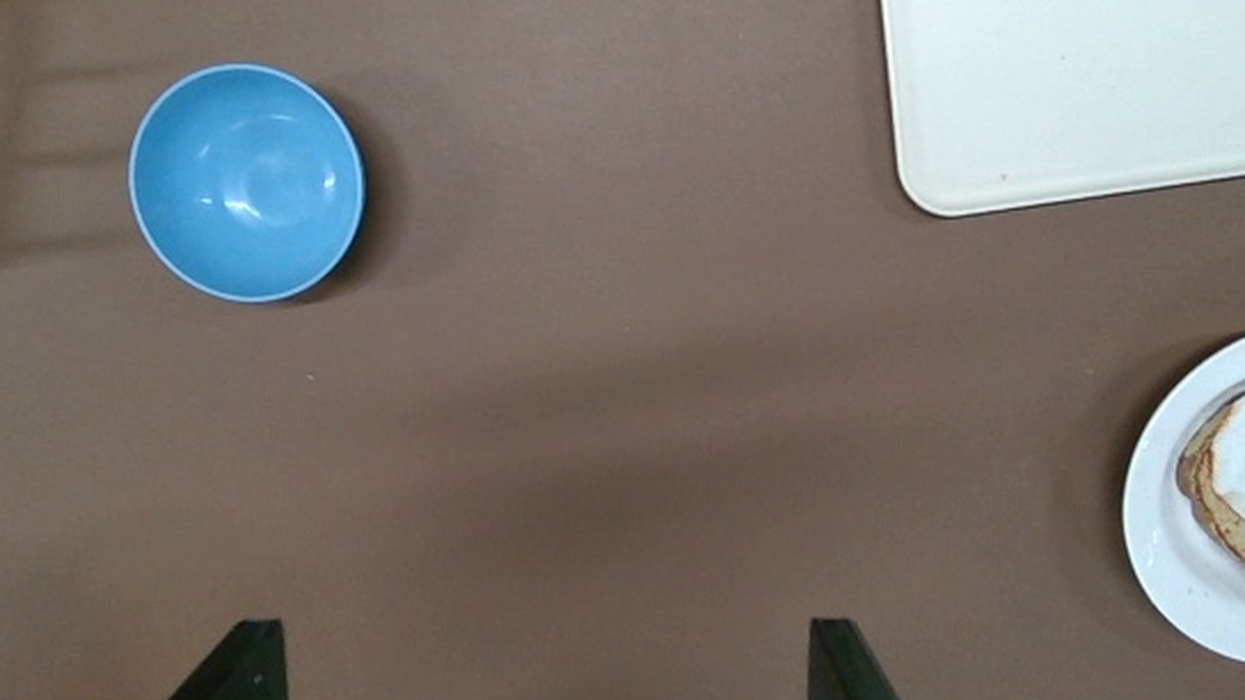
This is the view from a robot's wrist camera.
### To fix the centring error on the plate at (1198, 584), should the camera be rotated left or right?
Right

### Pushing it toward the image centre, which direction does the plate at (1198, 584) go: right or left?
Left

